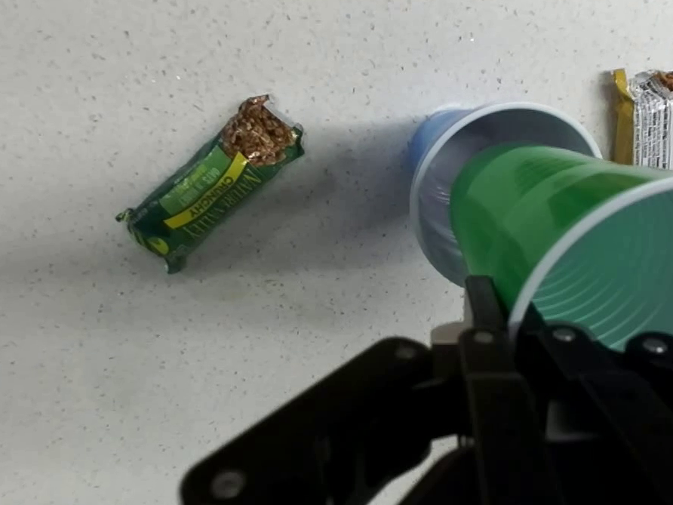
In this picture, how far from the camera is the green cup at (531, 207)? [centimetres]
15.4 centimeters
In this picture, how far from the camera is pixel (484, 189)? [centimetres]
19.5 centimeters
In this picture, how far from the camera is pixel (277, 377)? [centimetres]
42.4 centimeters
